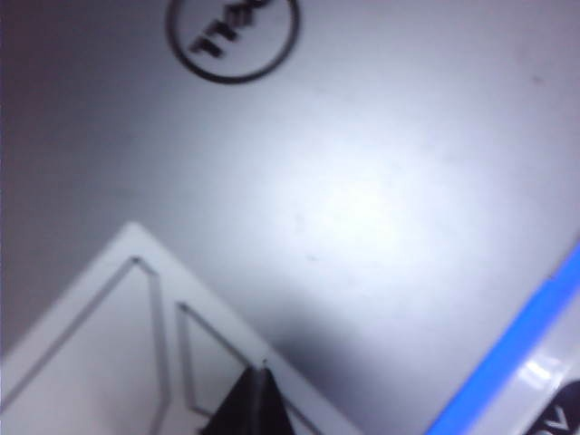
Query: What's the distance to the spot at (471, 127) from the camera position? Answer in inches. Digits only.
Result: 5.7
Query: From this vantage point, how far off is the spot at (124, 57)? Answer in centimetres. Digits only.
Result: 14.8
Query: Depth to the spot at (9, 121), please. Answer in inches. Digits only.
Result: 5.7
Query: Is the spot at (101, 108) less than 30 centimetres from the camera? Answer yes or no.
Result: yes
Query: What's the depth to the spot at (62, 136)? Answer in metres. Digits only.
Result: 0.146
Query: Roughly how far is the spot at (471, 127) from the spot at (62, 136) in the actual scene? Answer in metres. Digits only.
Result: 0.145
